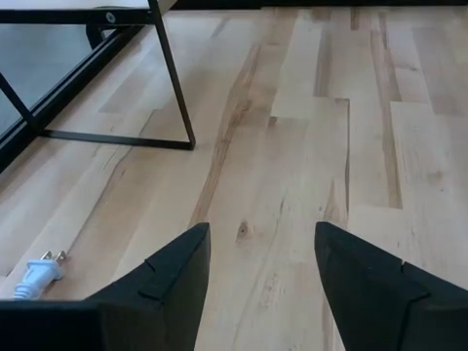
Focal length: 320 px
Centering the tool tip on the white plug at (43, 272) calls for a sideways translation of 6.1 inches to the left.
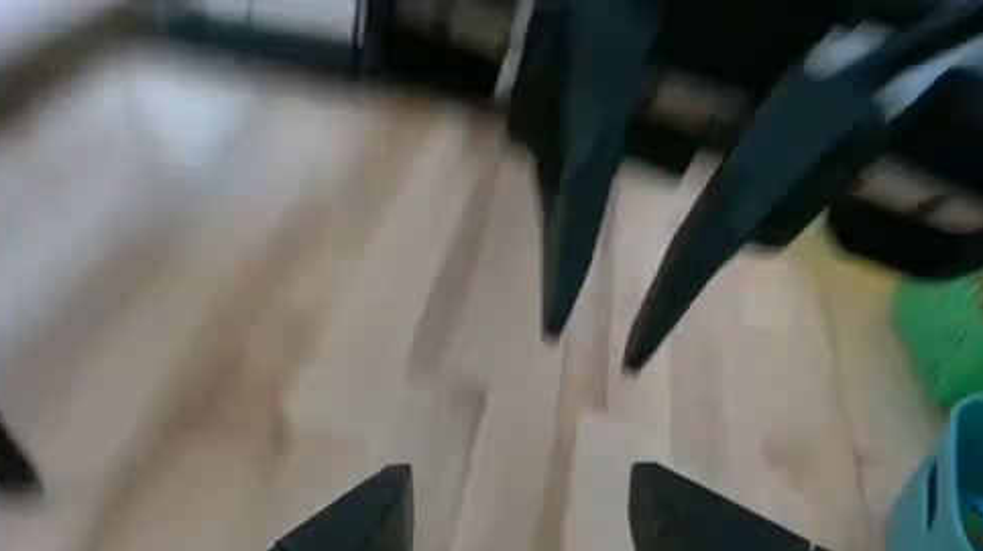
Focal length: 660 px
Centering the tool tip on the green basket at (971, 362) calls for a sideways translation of 8.9 inches to the right.
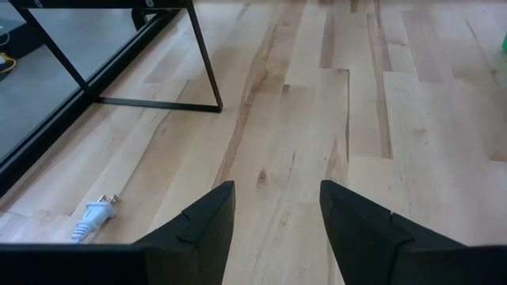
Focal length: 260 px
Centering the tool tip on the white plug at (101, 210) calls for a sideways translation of 6.0 inches to the left.
